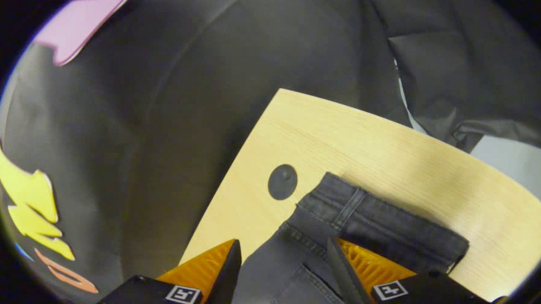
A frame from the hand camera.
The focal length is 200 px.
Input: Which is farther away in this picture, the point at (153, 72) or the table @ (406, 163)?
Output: point at (153, 72)
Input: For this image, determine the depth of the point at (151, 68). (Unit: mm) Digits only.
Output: 235
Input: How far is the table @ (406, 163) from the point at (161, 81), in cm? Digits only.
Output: 35.2
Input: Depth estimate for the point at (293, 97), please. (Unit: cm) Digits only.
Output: 33.7
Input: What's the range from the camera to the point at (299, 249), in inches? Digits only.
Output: 6.9
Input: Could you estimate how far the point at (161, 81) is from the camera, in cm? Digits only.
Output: 25.5
